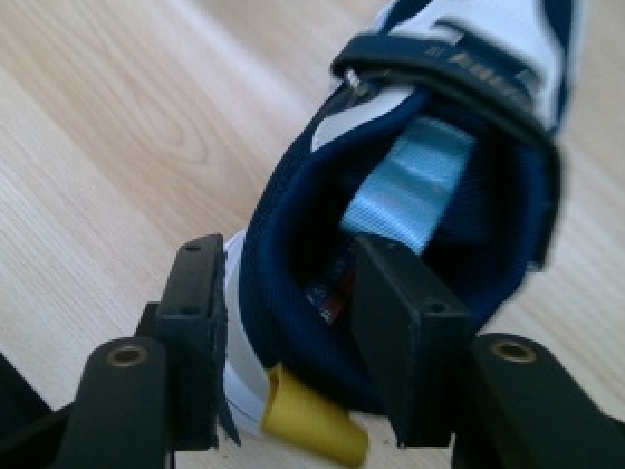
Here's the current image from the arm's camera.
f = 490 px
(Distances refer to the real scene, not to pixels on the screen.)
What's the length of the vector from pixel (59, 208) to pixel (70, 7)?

3.7 inches

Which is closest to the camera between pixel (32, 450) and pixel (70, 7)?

pixel (32, 450)

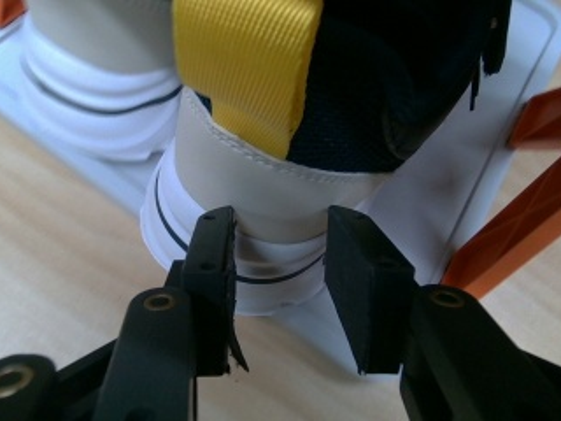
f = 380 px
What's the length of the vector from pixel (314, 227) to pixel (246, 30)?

2.1 inches

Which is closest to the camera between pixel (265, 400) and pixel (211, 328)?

pixel (211, 328)

